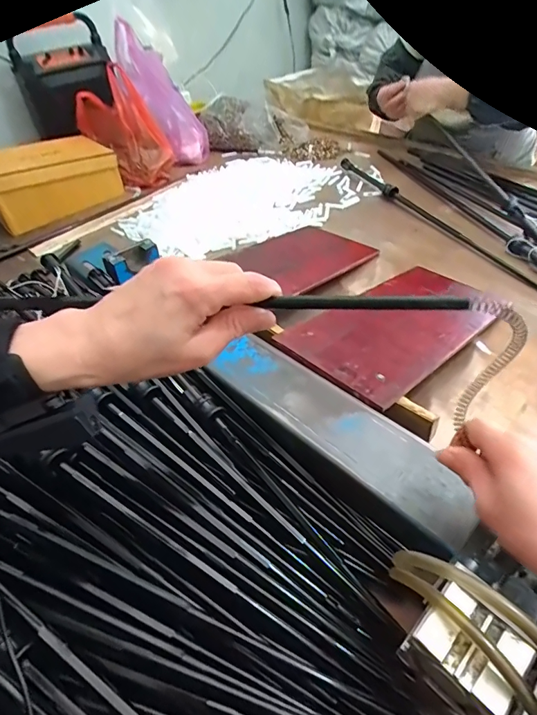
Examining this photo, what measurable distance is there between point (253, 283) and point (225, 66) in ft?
4.916

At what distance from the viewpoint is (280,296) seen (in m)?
0.280

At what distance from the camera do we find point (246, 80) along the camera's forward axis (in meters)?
1.512

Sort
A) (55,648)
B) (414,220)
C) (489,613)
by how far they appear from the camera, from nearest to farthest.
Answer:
1. (489,613)
2. (55,648)
3. (414,220)

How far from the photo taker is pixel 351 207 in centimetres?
90.2

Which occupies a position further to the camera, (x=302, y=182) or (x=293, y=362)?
(x=302, y=182)

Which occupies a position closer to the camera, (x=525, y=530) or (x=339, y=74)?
(x=525, y=530)

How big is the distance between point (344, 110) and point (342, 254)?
0.777 m

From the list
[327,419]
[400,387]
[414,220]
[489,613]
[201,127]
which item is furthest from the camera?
[201,127]

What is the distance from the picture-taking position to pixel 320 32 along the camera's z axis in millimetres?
1626

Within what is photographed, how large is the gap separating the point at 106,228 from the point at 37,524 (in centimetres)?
73.2

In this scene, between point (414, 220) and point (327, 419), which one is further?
point (414, 220)

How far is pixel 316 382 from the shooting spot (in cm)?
46.5

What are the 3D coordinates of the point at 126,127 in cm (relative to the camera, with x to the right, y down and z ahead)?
(-32.8, -53.0, 97.3)

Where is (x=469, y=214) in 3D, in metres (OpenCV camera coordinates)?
(0.401, -0.285, 0.843)

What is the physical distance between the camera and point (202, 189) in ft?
3.175

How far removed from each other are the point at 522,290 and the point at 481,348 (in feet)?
0.571

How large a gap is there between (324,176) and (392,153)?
19.9 centimetres

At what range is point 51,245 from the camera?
87.8 cm

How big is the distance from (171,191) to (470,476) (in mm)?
910

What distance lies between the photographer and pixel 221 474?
43.8 cm

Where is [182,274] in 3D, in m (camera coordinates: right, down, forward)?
(-0.051, -0.049, 0.251)

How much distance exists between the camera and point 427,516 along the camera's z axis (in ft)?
1.146
